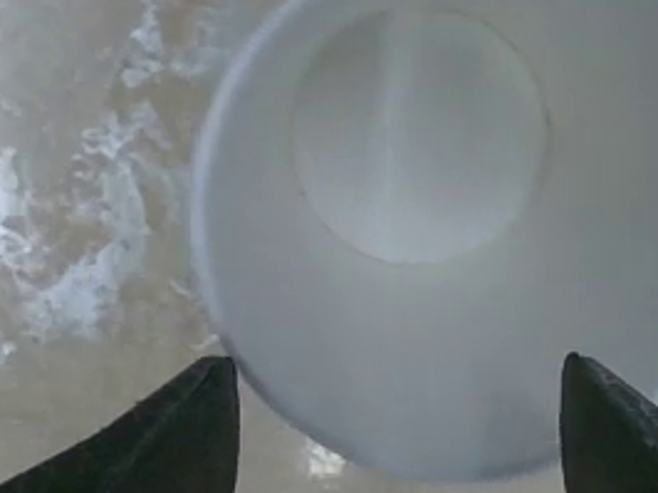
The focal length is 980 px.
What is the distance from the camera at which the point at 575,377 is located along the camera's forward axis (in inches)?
5.33

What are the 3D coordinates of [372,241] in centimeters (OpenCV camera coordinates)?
(1.2, -0.1, 25.6)

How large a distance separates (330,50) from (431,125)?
3.2 cm

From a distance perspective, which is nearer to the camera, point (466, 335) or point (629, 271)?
point (629, 271)

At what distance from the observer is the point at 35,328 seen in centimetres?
26.0

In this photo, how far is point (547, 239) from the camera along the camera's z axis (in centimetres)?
22.0

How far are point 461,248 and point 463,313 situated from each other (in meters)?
0.037

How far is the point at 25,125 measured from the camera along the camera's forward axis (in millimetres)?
248

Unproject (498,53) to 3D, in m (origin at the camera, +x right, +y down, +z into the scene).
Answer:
(0.043, -0.049, 0.244)

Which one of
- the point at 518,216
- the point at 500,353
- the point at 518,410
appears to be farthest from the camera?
the point at 518,216

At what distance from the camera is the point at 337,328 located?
0.640 feet

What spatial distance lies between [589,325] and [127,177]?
0.414ft

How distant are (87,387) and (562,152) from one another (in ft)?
0.455

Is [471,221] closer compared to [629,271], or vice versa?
[629,271]

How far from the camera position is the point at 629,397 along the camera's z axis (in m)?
0.120

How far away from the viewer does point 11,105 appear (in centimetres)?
24.7

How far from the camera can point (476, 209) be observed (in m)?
0.251

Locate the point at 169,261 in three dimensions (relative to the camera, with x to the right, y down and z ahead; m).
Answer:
(-0.041, 0.004, 0.257)

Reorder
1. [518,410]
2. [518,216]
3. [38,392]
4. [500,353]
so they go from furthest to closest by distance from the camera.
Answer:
[38,392], [518,216], [500,353], [518,410]

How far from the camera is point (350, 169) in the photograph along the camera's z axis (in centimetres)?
25.2

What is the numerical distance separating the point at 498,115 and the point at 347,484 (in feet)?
0.362

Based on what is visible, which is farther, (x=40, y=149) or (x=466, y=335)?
(x=40, y=149)

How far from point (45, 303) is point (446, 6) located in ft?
0.419
